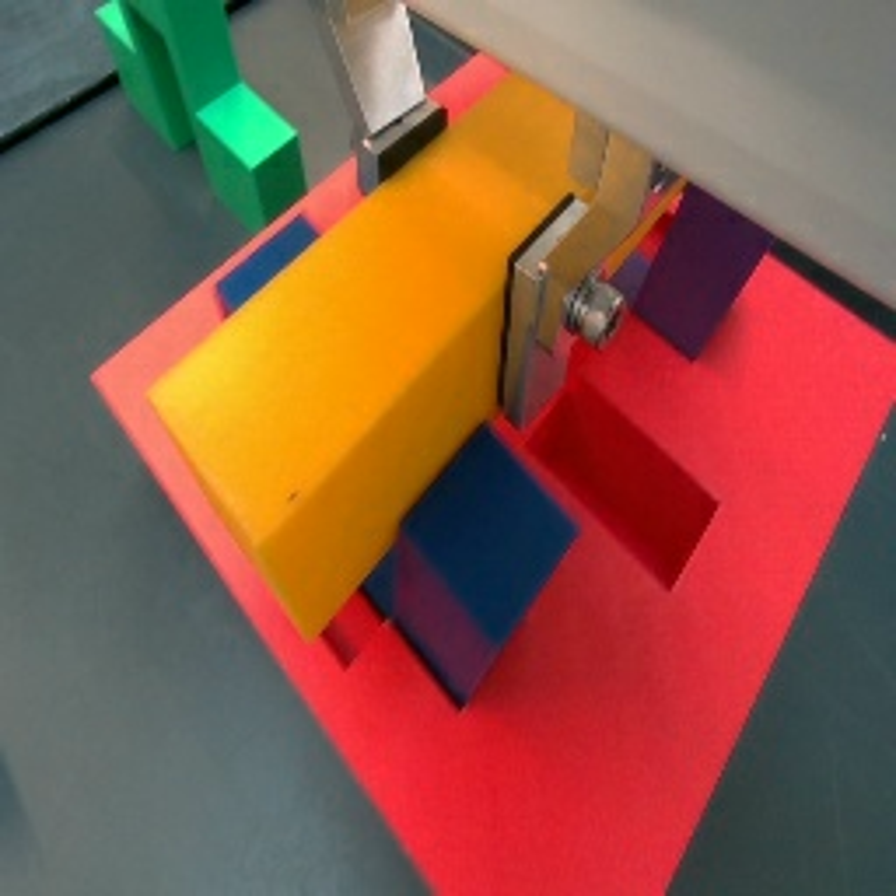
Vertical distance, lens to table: 223mm
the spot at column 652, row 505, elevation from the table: 29mm
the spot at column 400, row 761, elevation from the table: 55mm
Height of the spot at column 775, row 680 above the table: 0mm
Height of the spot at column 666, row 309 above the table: 64mm
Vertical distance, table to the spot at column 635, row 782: 55mm
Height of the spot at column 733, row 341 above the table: 54mm
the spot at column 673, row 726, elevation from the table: 55mm
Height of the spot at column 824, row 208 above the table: 188mm
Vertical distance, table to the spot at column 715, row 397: 54mm
